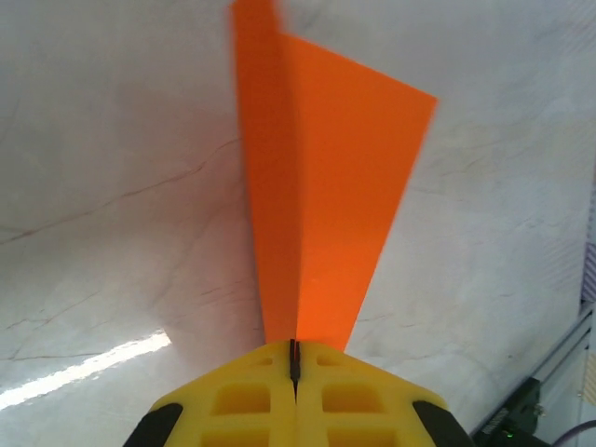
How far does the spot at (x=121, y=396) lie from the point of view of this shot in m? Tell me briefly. Its depth is about 0.135 metres.
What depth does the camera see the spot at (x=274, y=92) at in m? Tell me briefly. It's roughly 0.159 metres from the lens.
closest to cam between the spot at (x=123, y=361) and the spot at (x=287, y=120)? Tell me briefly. It looks like the spot at (x=123, y=361) is nearer.
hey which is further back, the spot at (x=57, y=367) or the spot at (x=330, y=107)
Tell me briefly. The farther one is the spot at (x=330, y=107).
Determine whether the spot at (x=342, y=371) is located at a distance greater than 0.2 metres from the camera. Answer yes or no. no
